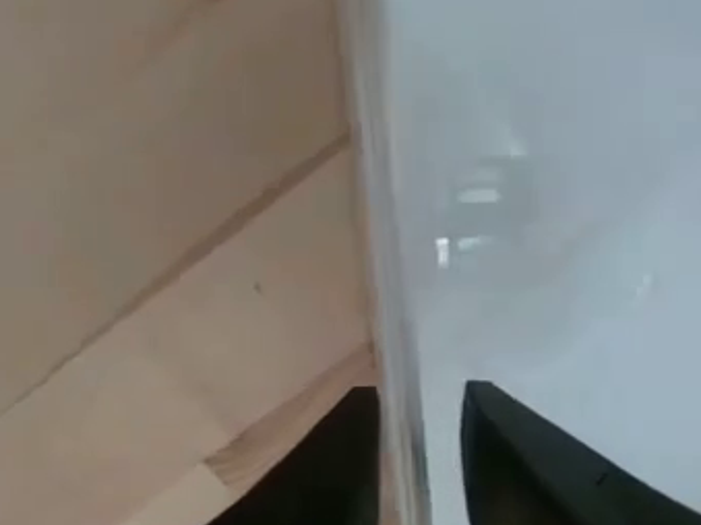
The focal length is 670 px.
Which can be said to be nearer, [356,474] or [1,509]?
[356,474]

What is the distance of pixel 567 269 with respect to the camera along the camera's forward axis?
7.13 inches

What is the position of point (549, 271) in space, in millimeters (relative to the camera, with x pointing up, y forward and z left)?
(-3, 181, -54)

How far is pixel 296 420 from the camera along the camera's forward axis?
0.18m

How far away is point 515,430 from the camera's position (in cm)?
8.4

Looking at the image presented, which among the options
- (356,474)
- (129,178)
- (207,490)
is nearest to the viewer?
(356,474)

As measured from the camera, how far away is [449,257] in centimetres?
17.7

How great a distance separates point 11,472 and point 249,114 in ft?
0.38

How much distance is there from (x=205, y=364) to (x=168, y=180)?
4.9 cm

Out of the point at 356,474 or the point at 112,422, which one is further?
the point at 112,422

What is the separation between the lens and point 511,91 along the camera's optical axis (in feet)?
0.55

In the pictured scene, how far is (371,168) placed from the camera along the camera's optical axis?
0.17m

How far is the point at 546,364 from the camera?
0.19 meters

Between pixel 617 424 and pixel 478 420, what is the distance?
12.3cm

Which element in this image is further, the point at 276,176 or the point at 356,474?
the point at 276,176

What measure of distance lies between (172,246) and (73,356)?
0.131ft

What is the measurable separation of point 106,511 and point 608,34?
0.18 meters

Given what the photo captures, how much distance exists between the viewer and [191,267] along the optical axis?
171 millimetres

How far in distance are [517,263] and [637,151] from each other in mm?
42

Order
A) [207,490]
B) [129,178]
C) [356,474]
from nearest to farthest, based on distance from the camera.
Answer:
[356,474], [129,178], [207,490]

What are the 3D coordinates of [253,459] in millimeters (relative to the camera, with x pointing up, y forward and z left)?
(-56, 186, 27)

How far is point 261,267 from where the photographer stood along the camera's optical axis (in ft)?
0.57

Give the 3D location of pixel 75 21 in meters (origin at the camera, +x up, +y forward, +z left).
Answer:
(0.055, 0.155, 0.063)
